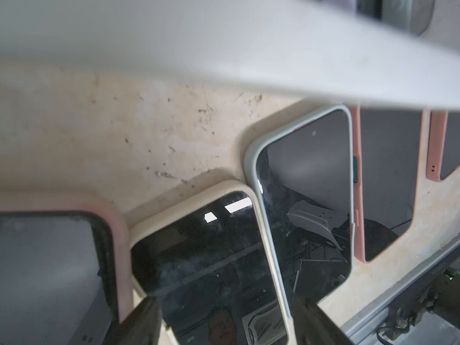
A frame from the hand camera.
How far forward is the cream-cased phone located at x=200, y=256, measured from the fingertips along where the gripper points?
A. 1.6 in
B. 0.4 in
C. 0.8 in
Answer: C.
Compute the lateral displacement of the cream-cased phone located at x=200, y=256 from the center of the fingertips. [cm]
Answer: 1.0 cm to the left
